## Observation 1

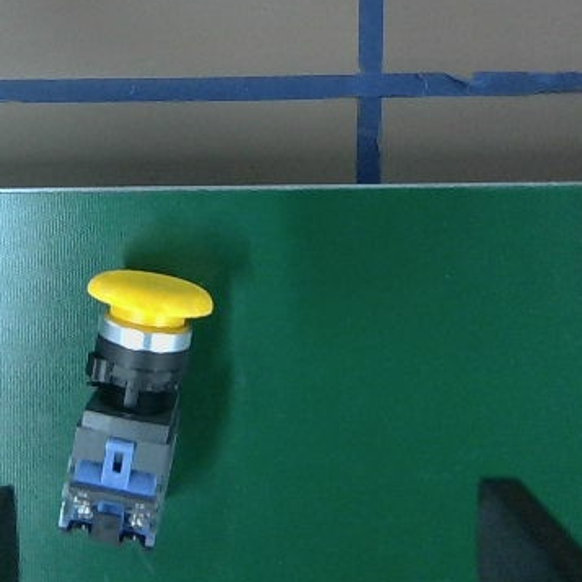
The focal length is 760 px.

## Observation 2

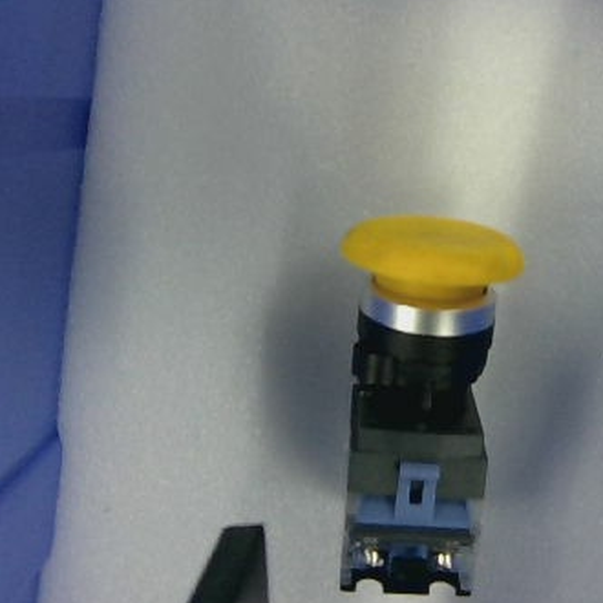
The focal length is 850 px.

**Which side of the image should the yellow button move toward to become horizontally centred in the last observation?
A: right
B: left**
B: left

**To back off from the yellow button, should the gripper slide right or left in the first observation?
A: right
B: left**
A: right

